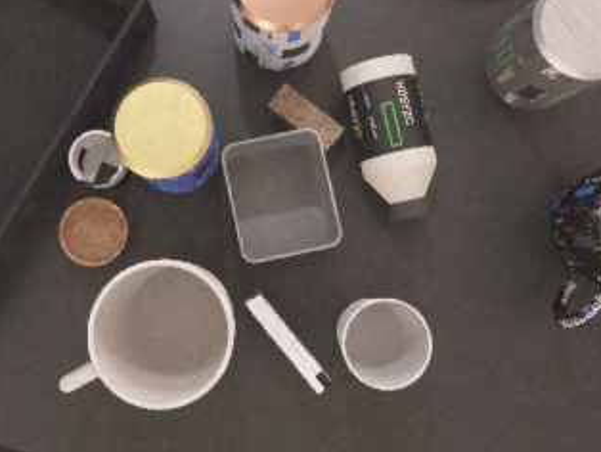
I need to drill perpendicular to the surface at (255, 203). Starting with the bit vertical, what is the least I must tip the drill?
0 degrees.
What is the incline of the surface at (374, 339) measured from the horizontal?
0 degrees.
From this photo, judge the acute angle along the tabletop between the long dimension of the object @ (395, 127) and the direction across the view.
78 degrees.
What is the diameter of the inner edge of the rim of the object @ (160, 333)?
8cm.
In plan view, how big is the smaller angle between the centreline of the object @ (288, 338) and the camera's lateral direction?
50 degrees.
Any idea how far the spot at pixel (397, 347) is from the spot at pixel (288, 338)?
10cm.
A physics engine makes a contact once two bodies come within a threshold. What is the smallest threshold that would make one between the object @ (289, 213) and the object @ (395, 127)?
3cm.
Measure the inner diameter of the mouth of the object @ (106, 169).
4cm.
